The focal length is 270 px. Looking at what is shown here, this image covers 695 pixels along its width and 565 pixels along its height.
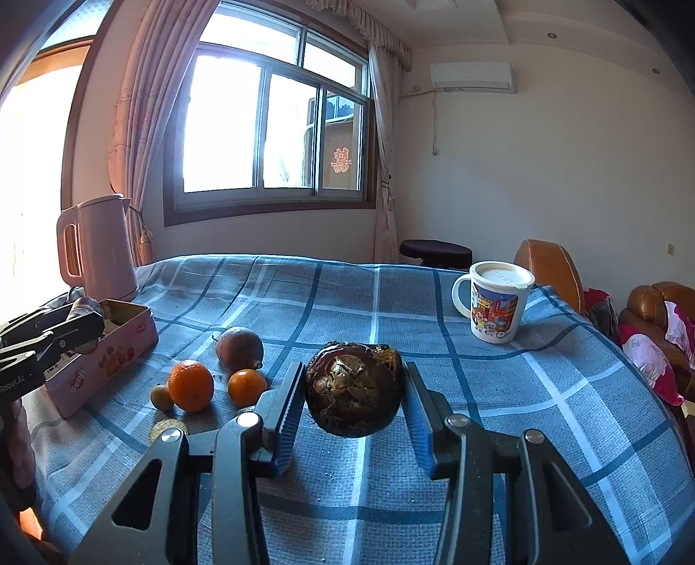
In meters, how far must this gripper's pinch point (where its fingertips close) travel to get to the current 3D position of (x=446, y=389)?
0.167

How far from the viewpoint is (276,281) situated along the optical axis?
455 millimetres

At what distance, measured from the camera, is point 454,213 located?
2.237 metres

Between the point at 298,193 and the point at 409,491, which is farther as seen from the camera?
the point at 298,193

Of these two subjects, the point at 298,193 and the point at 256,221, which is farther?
the point at 298,193

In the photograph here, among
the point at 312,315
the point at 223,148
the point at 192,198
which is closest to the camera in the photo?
the point at 312,315

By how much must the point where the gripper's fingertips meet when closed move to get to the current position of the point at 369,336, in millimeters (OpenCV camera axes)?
(23, 12, 221)

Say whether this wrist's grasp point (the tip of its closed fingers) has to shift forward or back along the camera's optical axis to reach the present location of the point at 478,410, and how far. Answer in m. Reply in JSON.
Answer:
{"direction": "forward", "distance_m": 0.091}

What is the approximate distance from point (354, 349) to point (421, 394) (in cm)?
3.4

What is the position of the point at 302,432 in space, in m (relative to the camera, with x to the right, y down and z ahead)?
(-0.040, 0.108, 0.196)

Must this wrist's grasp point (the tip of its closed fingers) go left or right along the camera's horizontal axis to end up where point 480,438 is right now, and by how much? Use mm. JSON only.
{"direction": "right", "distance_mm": 38}

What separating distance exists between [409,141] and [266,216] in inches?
66.33

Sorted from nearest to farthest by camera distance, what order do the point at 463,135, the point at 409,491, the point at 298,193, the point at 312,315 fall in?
the point at 409,491, the point at 312,315, the point at 298,193, the point at 463,135

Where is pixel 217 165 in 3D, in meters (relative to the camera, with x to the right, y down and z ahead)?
(-0.745, -0.752, 1.227)

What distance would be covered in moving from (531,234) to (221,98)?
2.486 metres

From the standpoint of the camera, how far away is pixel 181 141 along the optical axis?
934 mm

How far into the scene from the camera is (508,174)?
182.0 centimetres

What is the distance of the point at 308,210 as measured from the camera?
69.30 inches

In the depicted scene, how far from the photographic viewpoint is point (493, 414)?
0.693 feet

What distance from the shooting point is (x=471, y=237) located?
86.76 inches

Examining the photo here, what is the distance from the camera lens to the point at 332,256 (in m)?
2.077

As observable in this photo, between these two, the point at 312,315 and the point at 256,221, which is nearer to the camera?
the point at 312,315

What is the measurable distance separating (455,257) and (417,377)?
1.955m

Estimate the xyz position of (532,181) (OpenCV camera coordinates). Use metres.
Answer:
(1.533, -0.999, 1.705)

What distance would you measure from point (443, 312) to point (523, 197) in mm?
2118

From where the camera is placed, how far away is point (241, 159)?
133.4cm

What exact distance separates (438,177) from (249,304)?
2.352m
